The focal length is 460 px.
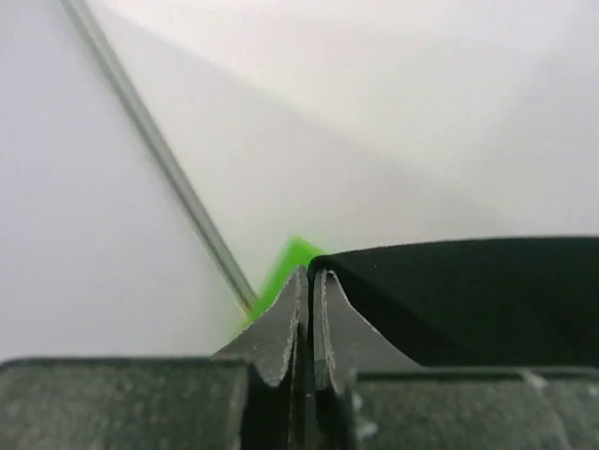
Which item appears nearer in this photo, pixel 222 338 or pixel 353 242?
pixel 222 338

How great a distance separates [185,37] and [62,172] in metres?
0.29

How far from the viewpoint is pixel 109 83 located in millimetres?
729

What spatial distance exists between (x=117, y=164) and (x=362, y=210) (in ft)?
1.36

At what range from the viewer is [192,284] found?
760 millimetres

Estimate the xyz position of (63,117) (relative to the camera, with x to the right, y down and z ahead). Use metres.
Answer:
(-0.315, -0.144, 0.619)

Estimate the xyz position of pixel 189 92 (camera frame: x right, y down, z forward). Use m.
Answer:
(-0.178, -0.215, 0.749)

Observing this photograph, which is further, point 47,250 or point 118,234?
point 118,234

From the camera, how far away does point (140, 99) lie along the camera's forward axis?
0.76 m

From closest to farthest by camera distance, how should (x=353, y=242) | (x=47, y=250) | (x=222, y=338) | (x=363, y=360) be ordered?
(x=363, y=360) → (x=47, y=250) → (x=222, y=338) → (x=353, y=242)

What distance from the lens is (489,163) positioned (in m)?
0.78

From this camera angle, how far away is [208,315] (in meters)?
0.77

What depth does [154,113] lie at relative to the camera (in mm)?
766

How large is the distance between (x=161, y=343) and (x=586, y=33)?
78.4 cm

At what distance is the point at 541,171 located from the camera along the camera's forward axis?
30.81 inches

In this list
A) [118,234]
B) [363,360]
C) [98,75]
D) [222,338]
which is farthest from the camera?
[222,338]

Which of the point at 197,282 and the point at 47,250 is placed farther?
the point at 197,282

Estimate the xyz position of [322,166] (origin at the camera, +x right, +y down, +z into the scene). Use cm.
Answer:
(4.1, -10.2, 79.6)

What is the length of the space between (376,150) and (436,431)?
77.2cm

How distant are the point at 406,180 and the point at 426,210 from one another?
0.233ft

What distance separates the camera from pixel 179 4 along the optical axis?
69.2 cm

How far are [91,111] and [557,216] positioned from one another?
2.643ft

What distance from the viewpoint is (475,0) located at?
26.50 inches
